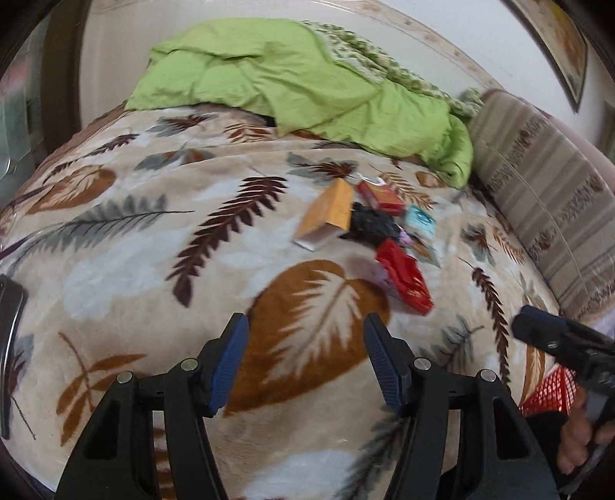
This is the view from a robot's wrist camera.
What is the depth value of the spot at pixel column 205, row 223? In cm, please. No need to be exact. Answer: 23 centimeters
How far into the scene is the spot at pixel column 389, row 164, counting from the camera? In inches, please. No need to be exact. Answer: 22 inches
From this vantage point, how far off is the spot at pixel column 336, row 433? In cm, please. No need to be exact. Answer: 13 centimeters
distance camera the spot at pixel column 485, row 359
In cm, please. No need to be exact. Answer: 20 centimeters
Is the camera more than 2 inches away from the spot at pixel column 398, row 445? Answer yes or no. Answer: yes
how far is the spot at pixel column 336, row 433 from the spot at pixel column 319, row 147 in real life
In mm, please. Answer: 508 millimeters
